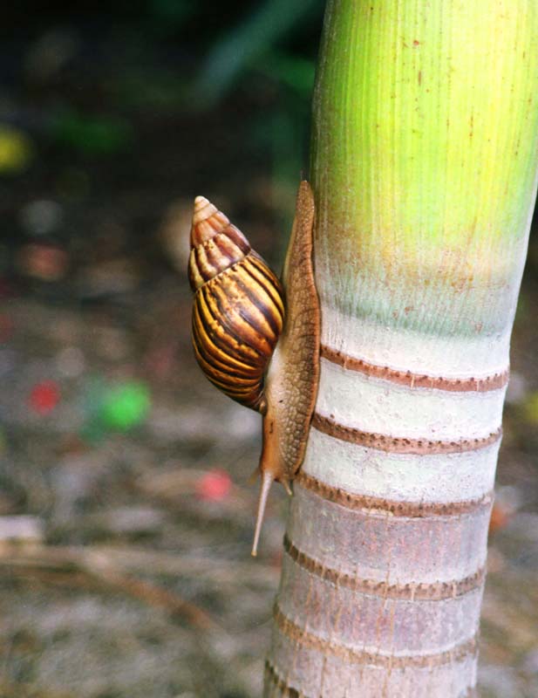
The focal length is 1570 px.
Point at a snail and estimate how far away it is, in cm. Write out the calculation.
Location: (259, 333)
Opposite edges: (204, 197), (256, 550)
Span in pixels = sqrt((256 - 204)^2 + (550 - 197)^2) = 357 px
True span ≈ 10.2 cm
Distance from the camera = focal length * true span / span in pixels = 1570 * 10.2 / 357 = 44.9 cm
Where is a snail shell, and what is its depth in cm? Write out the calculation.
Location: (232, 306)
Opposite edges: (202, 196), (251, 407)
Span in pixels = sqrt((251 - 202)^2 + (407 - 196)^2) = 217 px
True span ≈ 6.2 cm
Distance from the camera = focal length * true span / span in pixels = 1570 * 6.2 / 217 = 44.9 cm
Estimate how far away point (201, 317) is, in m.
0.45
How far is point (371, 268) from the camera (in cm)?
42.8
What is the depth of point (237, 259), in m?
0.45
